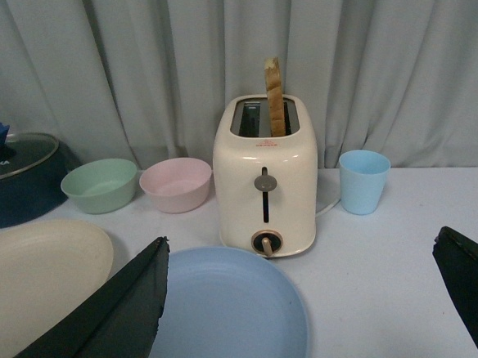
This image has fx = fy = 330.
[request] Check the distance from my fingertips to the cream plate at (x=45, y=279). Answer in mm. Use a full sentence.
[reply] Measured from the fingertips, the cream plate at (x=45, y=279) is 433 millimetres away.
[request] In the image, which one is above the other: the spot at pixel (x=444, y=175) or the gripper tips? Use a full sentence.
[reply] The spot at pixel (x=444, y=175) appears above the gripper tips in the image.
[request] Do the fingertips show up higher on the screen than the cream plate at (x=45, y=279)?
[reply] Yes.
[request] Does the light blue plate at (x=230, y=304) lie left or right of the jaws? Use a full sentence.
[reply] To line up with the light blue plate at (x=230, y=304), the gripper must shift left.
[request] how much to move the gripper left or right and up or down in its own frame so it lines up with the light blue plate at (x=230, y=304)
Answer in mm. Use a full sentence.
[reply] It's 45 millimetres left and 255 millimetres down in the gripper's frame.
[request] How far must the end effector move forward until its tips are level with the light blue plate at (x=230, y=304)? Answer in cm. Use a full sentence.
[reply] Projected onto the approach axis, the distance from the fingertips to the light blue plate at (x=230, y=304) comes to 17 centimetres.
